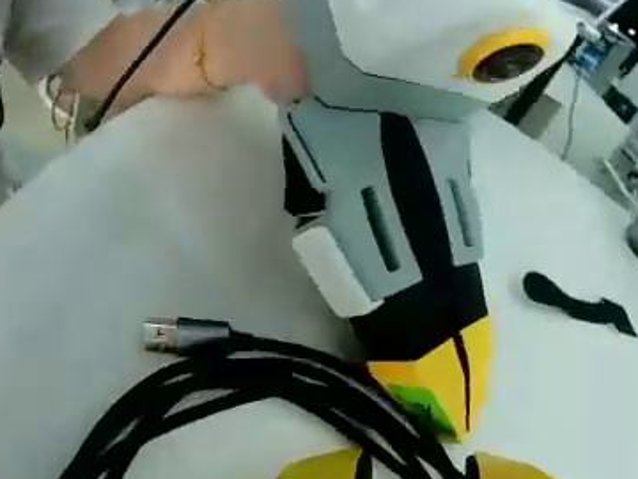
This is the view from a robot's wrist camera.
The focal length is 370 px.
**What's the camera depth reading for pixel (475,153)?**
About 0.320 m.

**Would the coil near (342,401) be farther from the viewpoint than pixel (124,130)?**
No.

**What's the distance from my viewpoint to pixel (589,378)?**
About 0.172 m.

